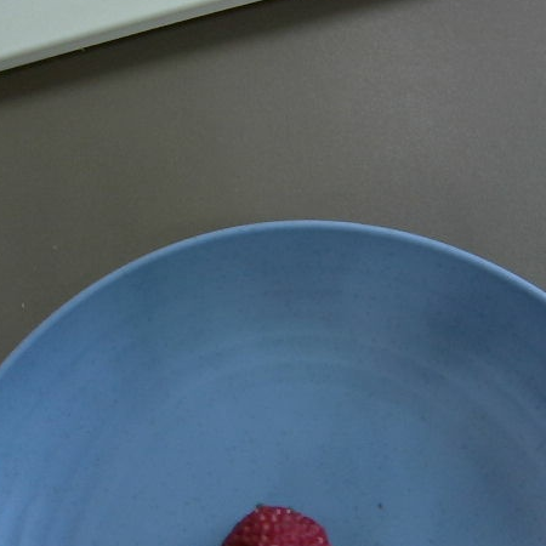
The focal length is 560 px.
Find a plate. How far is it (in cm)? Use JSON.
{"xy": [369, 379], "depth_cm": 17.7}
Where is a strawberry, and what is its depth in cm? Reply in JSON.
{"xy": [272, 534], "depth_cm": 15.4}
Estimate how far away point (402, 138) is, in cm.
20.6
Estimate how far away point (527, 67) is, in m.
0.209
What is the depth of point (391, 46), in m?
0.218
